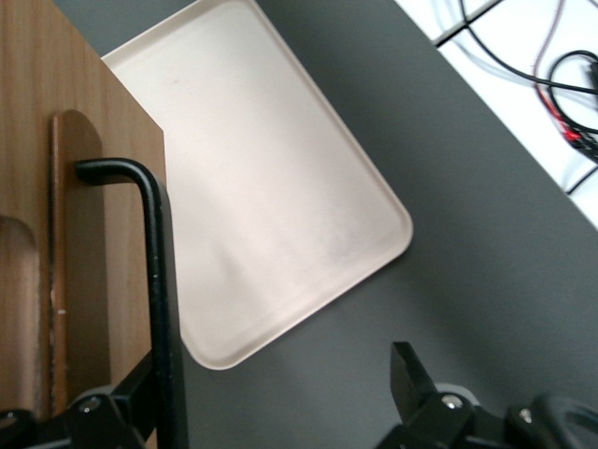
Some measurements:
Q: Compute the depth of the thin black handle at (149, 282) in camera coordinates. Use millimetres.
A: Maybe 126 millimetres.
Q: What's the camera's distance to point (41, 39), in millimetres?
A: It's roughly 146 millimetres from the lens.
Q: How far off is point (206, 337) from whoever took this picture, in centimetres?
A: 38.5 centimetres, roughly.
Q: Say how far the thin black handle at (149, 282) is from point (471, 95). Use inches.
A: I get 16.7 inches.
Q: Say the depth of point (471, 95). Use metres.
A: Around 0.420 metres.
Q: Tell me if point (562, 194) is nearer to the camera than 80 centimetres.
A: Yes
